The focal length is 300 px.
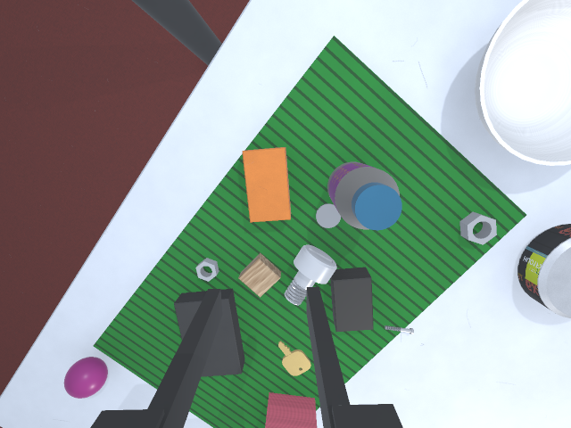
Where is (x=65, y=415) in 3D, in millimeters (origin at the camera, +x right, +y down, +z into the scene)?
(-270, 248, 370)

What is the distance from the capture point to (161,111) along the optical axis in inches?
45.51

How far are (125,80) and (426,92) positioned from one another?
1.197 m

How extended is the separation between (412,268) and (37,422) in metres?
0.486

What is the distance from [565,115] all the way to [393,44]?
6.35 inches

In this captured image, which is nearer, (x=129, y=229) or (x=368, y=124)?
(x=368, y=124)

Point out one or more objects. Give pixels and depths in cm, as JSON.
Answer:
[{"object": "nut", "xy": [204, 274], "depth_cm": 31.0}, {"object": "block", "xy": [260, 275], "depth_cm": 29.6}, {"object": "bolt", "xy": [310, 272], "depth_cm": 27.1}, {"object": "coin", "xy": [327, 216], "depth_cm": 29.5}, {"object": "box", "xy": [267, 184], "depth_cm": 26.4}, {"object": "bottle", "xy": [365, 196], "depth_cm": 19.3}]

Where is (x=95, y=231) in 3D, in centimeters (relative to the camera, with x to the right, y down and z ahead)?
(-80.9, 7.4, 128.1)

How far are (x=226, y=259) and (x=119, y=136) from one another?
1.110 metres

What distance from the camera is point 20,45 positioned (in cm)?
112.0

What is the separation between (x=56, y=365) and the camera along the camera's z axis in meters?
0.353

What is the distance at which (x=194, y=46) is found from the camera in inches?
33.86

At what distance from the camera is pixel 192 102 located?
0.917ft

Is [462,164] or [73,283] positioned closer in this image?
[462,164]

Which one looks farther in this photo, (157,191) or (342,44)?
(157,191)

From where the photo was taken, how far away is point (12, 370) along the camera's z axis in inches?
57.67

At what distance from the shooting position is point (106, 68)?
1.127 m

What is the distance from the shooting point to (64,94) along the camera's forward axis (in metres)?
1.155
